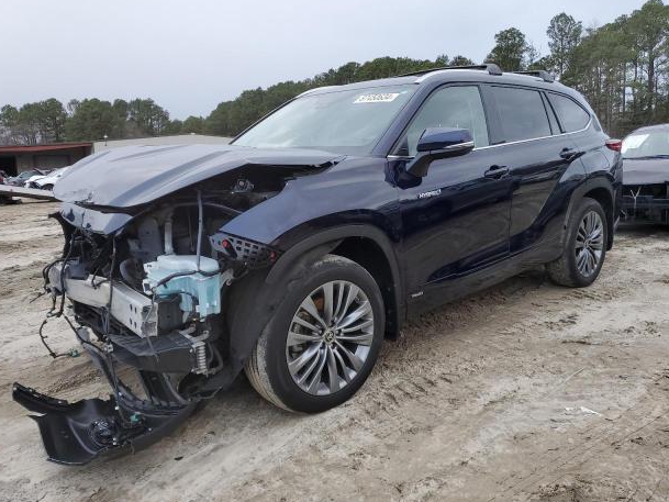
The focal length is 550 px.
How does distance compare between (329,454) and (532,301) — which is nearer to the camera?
(329,454)

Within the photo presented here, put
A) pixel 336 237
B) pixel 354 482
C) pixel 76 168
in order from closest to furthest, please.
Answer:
pixel 354 482, pixel 336 237, pixel 76 168

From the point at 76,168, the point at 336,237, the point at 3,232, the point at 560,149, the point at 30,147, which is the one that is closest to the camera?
the point at 336,237

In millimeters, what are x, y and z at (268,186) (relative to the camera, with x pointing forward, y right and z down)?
(2904, -347, -341)

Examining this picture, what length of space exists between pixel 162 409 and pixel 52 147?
5332 cm

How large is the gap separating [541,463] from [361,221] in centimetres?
152

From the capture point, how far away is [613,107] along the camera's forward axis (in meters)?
65.9

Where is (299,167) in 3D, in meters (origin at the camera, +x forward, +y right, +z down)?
(2.94, -0.19, -0.44)

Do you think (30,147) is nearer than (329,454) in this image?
No

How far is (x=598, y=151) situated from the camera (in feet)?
17.1

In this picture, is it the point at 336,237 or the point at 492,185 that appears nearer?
the point at 336,237

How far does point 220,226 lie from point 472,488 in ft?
5.64

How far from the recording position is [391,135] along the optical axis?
3.46 m

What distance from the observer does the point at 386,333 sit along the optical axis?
3.45 metres

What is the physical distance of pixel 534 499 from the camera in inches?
92.9

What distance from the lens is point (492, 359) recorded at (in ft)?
12.4

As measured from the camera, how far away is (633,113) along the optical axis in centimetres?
6565

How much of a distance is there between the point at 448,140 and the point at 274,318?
4.81ft

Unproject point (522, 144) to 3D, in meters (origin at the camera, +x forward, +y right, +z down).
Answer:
(4.33, 1.48, -0.84)

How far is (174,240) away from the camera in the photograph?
2.87m

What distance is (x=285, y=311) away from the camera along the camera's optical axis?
280 cm

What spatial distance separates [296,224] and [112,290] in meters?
0.98

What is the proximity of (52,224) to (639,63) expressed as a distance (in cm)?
7377
